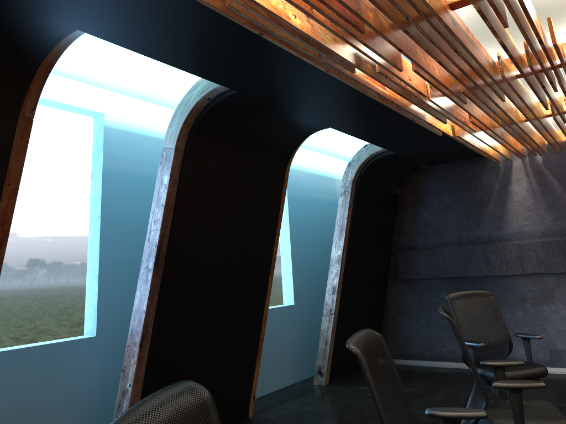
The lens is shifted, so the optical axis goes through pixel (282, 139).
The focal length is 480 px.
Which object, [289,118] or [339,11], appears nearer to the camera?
[339,11]

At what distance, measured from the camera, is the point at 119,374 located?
15.5 ft

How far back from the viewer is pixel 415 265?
781 centimetres

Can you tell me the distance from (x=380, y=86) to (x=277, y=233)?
2.31 meters

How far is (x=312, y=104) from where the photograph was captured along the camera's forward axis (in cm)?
454

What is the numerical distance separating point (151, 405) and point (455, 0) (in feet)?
8.96

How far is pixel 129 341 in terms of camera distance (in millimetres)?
4207

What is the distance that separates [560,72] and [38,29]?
13.1 feet

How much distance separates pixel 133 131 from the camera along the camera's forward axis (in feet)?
17.9

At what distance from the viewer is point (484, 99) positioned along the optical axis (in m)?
4.42

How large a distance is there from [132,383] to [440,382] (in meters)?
4.22

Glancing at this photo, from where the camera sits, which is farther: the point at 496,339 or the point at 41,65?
the point at 496,339

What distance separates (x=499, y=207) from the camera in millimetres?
7243

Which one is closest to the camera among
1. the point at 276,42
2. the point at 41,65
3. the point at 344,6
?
the point at 344,6

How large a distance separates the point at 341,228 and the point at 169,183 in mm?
3307

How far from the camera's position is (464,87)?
415 centimetres

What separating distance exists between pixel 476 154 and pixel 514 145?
0.94 metres

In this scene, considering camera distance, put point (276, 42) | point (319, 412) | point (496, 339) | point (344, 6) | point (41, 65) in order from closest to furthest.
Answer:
point (344, 6) → point (276, 42) → point (41, 65) → point (496, 339) → point (319, 412)

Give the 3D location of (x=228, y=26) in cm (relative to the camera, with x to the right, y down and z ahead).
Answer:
(-34, -71, 302)

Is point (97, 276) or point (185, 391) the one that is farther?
point (97, 276)

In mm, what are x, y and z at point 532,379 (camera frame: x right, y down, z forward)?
(2171, 2092, 4226)

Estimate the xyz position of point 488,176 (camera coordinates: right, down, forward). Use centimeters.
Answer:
(314, 58, 742)

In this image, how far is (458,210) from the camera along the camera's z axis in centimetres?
759
